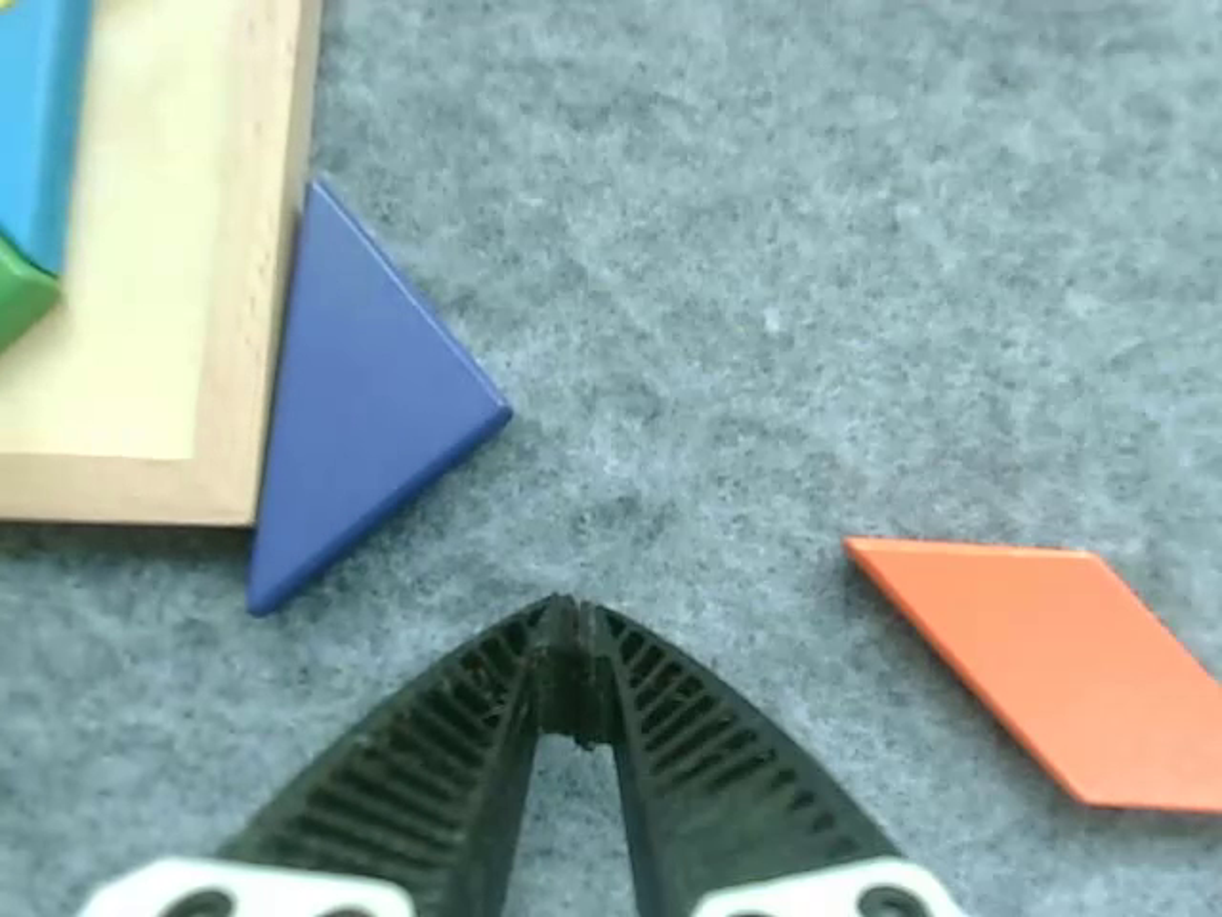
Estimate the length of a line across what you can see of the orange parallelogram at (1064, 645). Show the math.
Actual size ≈ 2.7 cm
Edges: (993, 713), (1127, 586)
Size in the image = √((1127 - 993)² + (713 - 586)²) = 185 px
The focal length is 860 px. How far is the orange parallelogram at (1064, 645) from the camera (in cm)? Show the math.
Depth = focal length · actual size / size in the image = 860 · 2.7 / 185 = 12.6 cm
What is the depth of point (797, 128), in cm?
14.3
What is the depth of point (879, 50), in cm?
14.6
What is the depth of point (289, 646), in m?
0.130
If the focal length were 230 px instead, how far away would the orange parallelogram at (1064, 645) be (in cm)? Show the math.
Depth = focal length · actual size / size in the image = 230 · 2.7 / 185 = 3.4 cm
